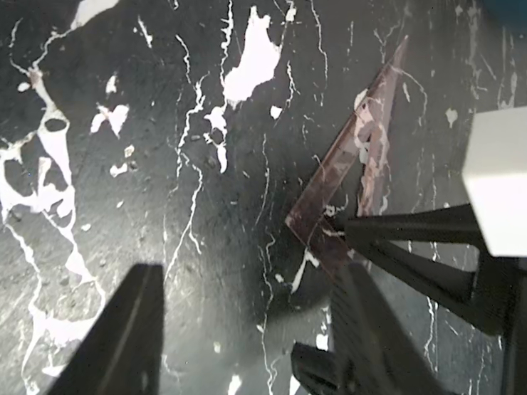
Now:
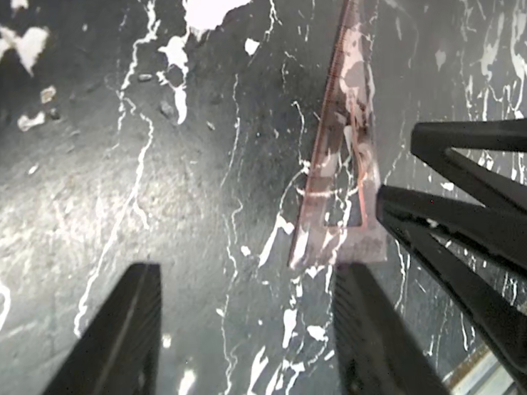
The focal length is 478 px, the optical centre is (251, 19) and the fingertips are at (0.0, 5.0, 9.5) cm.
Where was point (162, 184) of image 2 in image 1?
[210, 219]
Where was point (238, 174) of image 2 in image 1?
[269, 213]
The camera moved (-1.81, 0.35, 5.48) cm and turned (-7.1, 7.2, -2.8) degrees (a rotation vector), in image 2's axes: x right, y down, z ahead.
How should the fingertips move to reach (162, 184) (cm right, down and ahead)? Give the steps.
Match in image 1: (210, 219)
Lens distortion: small, but non-square pixels can throw off triangulation
Depth by eye ≈ 15.0 cm
Right of the camera ≈ -2.8 cm
Down from the camera ≈ 4.9 cm
Offset = (right, down, depth) - fingertips = (-2.8, 4.9, 15.0) - (0.0, 5.0, 9.5) = (-2.8, -0.1, 5.5) cm
Would closing now pinch that exact spot? no
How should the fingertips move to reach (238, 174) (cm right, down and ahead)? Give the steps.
Match in image 1: (269, 213)
Lens distortion: small
With the camera's turn undone = (269, 213) rotated by (7.1, -7.2, 2.8) degrees = (201, 147)
Disparity in x = 201 - 238 = -37 px
Pixels from centre = 201 - 251 = -50 px
Depth = (focal length * move right - pixels from centre * move ahead) / disparity = (478 * (-1.81) - (-50) * 5.48) / (-37) = (-865.18 - (-274)) / (-37) = -591.18 / (-37) = 16.0 cm
Right of the camera ≈ -0.5 cm
Down from the camera ≈ 4.9 cm
Offset = (right, down, depth) - fingertips = (-0.5, 4.9, 16.0) - (0.0, 5.0, 9.5) = (-0.5, -0.1, 6.5) cm
Would closing now pinch that exact spot? no
